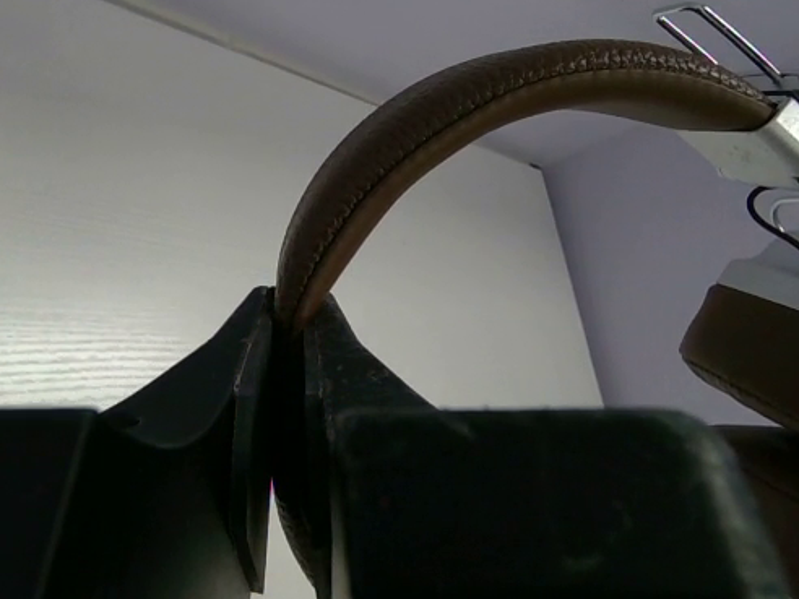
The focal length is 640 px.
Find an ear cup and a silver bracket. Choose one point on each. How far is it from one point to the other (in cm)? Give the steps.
Ear cup: pixel (757, 348), depth ≈ 14.8 cm
Silver bracket: pixel (786, 153), depth ≈ 13.1 cm
Gap in the image plane ≈ 4.4 cm
Depth gap = 14.8 - 13.1 = 1.7 cm
Distance = √(gap in the image plane² + depth gap²) = √(4.4² + 1.7²) = 4.7 cm
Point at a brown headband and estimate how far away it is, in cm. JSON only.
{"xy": [645, 83], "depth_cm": 11.7}
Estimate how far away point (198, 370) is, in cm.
9.4
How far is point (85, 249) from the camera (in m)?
0.407
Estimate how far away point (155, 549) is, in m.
0.053
